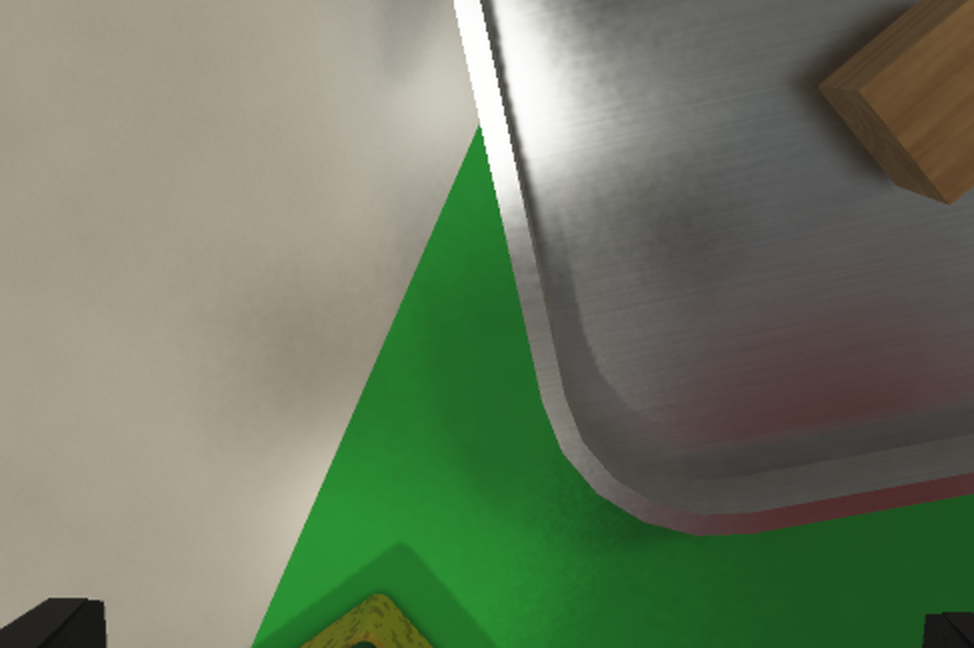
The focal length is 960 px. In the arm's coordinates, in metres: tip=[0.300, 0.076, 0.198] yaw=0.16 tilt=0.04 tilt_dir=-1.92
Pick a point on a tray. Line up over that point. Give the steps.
Tray: at (741, 199)
Spot straight below the gripper: (526, 359)
Error right in the picture ≈ 0.044 m
Error up in the picture ≈ 0.038 m
Picture right, in the arm's axes = (cos(yaw), sin(yaw)) = (cos(0.16), sin(0.16)) = (0.987, 0.159)
Picture up, in the arm's axes = (-sin(yaw), cos(yaw)) = (-0.159, 0.987)
Move = error right × picture right + error up × picture up = 0.044 × (0.987, 0.159) + 0.038 × (-0.159, 0.987) = (0.037, 0.045) m
New position = tip + move = (0.300, 0.076) + (0.037, 0.045) = (0.337, 0.121) m
Distance to move = √(0.037² + 0.045²) = 0.058 m
Lined up before the move (within 0.02 m)? 0.058 ≥ 0.02, so no
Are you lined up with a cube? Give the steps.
Cube: at (937, 93)
Spot straight below the gripper: (526, 359)
Error right in the picture ≈ 0.071 m
Error up in the picture ≈ 0.061 m
Picture right, in the arm's axes = (cos(yaw), sin(yaw)) = (cos(0.16), sin(0.16)) = (0.987, 0.159)
Picture up, in the arm's axes = (-sin(yaw), cos(yaw)) = (-0.159, 0.987)
Move = error right × picture right + error up × picture up = 0.071 × (0.987, 0.159) + 0.061 × (-0.159, 0.987) = (0.060, 0.071) m
New position = tip + move = (0.300, 0.076) + (0.060, 0.071) = (0.360, 0.147) m
Distance to move = √(0.060² + 0.071²) = 0.093 m
Lined up (within 0.02 m)? 0.093 ≥ 0.02, so no
